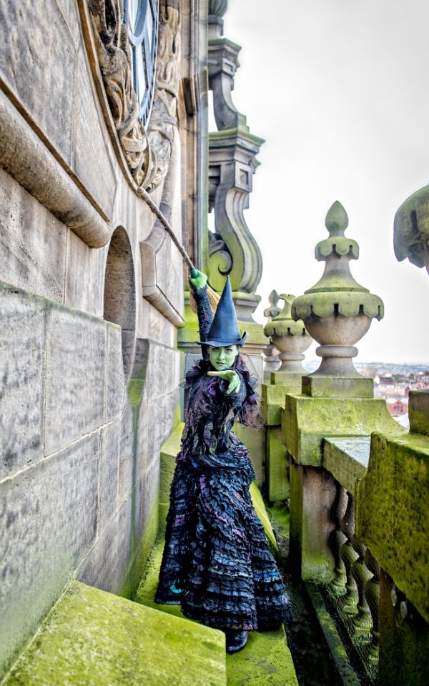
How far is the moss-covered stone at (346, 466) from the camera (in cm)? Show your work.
Edges: (352, 436), (352, 496)
Actual size ≈ 31.5 cm
Size in the image = 496 - 436 = 60 px
Focal length ≈ 440 px
Distance from the camera = focal length * actual size / size in the image = 440 * 31.5 / 60 = 231.0 cm
